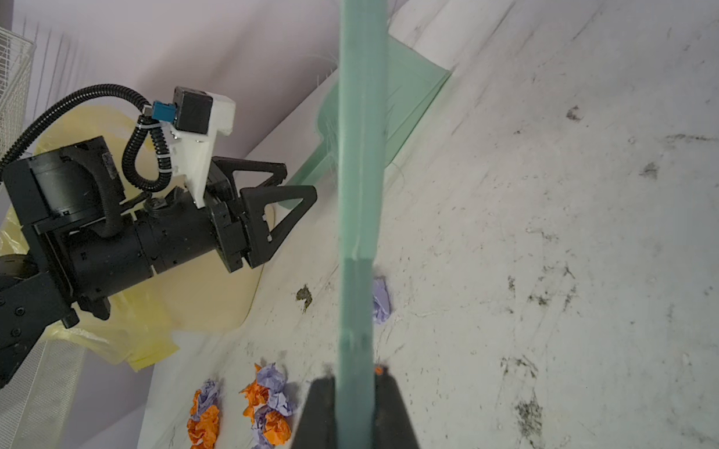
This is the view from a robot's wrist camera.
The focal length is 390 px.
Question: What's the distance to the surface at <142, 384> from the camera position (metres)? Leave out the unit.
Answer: 0.797

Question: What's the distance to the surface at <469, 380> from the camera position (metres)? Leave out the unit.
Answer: 0.262

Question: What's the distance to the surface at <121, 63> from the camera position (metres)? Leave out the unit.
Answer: 0.538

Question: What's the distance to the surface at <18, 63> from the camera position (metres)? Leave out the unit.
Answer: 0.503

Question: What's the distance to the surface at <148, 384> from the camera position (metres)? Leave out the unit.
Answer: 0.804

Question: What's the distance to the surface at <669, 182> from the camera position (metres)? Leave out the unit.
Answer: 0.201

